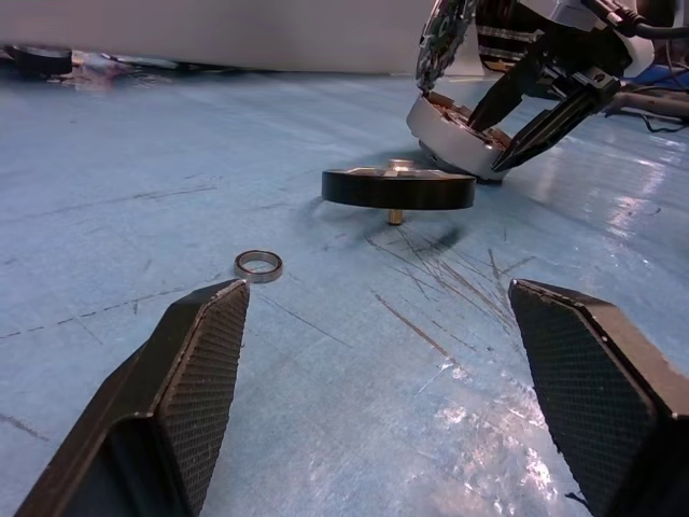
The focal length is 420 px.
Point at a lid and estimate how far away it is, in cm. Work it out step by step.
Location: (434, 53)
Edges: (422, 33), (457, 48)
Apparent size = √((457 − 422)² + (48 − 33)²) = 38 px
Actual size ≈ 2.9 cm
Distance from the camera = focal length × actual size / apparent size = 420 × 2.9 / 38 = 32.1 cm
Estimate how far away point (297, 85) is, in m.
0.573
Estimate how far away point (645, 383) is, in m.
0.062
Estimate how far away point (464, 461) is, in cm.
11.3
